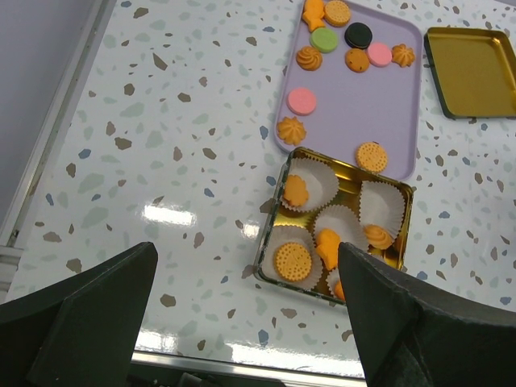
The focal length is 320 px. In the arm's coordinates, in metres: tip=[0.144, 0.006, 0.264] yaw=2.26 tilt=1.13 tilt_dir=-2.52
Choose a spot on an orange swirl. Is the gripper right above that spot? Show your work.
Orange swirl: at (309, 58)
Where the gripper would land: (221, 272)
Gap right in the picture ≈ 0.120 m
Gap up in the picture ≈ 0.321 m
Picture right, in the arm's axes = (cos(yaw), sin(yaw)) = (cos(2.26), sin(2.26)) = (-0.636, 0.772)
Picture up, in the arm's axes = (-sin(yaw), cos(yaw)) = (-0.772, -0.636)
Move = gap right × picture right + gap up × picture up = 0.120 × (-0.636, 0.772) + 0.321 × (-0.772, -0.636) = (-0.324, -0.112) m
Target = tip + move = (0.144, 0.006) + (-0.324, -0.112) = (-0.180, -0.106) m
Length of the move = √((-0.324)² + (-0.112)²) = 0.343 m
Lined up (within 0.02 m)? 0.343 ≥ 0.02, so no
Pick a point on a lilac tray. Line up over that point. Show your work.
Lilac tray: at (372, 105)
Where the gripper would land: (221, 272)
Gap right in the picture ≈ 0.225 m
Gap up in the picture ≈ 0.259 m
Picture right, in the arm's axes = (cos(yaw), sin(yaw)) = (cos(2.26), sin(2.26)) = (-0.636, 0.772)
Picture up, in the arm's axes = (-sin(yaw), cos(yaw)) = (-0.772, -0.636)
Move = gap right × picture right + gap up × picture up = 0.225 × (-0.636, 0.772) + 0.259 × (-0.772, -0.636) = (-0.343, 0.009) m
Target = tip + move = (0.144, 0.006) + (-0.343, 0.009) = (-0.199, 0.015) m
Length of the move = √((-0.343)² + 0.009²) = 0.343 m
Lined up already (within 0.02 m)? 0.343 ≥ 0.02, so no
